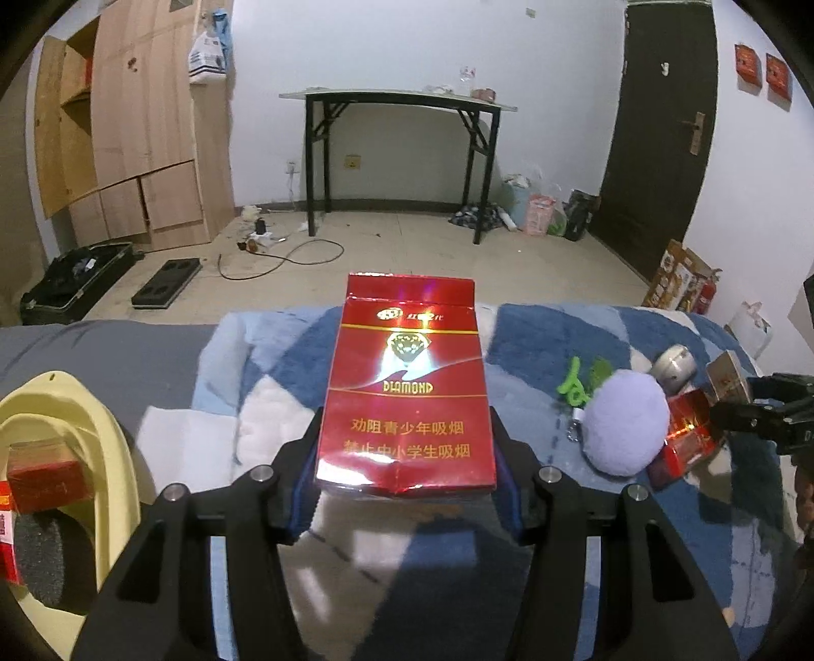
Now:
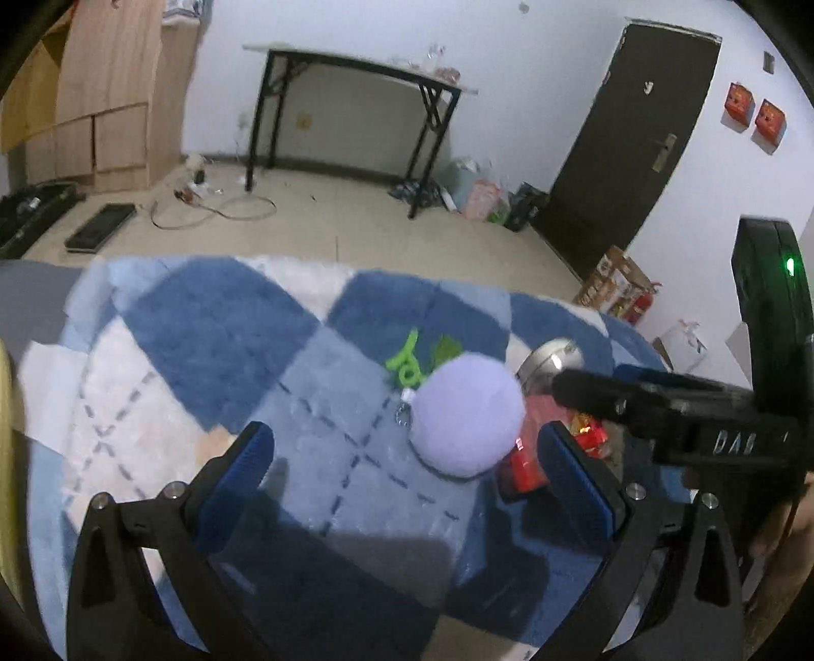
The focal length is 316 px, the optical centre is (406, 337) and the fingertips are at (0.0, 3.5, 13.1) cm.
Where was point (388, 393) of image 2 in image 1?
[557, 415]
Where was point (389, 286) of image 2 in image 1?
[530, 318]
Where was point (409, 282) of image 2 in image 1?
[542, 312]
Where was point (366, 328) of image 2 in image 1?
[524, 360]
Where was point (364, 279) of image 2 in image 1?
[508, 315]
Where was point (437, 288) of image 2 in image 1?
[564, 314]
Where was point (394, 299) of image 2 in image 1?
[537, 330]
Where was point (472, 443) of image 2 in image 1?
[638, 447]
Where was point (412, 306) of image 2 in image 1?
[553, 334]
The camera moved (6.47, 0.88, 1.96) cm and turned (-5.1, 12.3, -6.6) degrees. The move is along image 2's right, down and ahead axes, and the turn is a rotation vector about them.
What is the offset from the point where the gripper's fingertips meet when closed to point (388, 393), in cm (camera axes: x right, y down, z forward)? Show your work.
Match in image 1: (557, 415)
Lens distortion: too large to triangulate
Depth by eye ≈ 19.7 cm
Right of the camera = (x - centre x) * depth / focal length = (388 - 406) * 19.7 / 316 = -1.1 cm
Down from the camera = (y - centre y) * depth / focal length = (393 - 337) * 19.7 / 316 = 3.5 cm
Offset = (right, down, depth) - fingertips = (-1.1, 3.5, 19.7) - (0.0, 3.5, 13.1) = (-1.1, 0.0, 6.6) cm
Between the fingers? no
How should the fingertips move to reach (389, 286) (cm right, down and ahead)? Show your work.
Match in image 1: (530, 318)
Lens distortion: too large to triangulate
Depth by eye ≈ 24.4 cm
Right of the camera = (x - centre x) * depth / focal length = (389 - 406) * 24.4 / 316 = -1.3 cm
Down from the camera = (y - centre y) * depth / focal length = (286 - 337) * 24.4 / 316 = -3.9 cm
Offset = (right, down, depth) - fingertips = (-1.3, -3.9, 24.4) - (0.0, 3.5, 13.1) = (-1.3, -7.4, 11.3) cm
Between the fingers? no
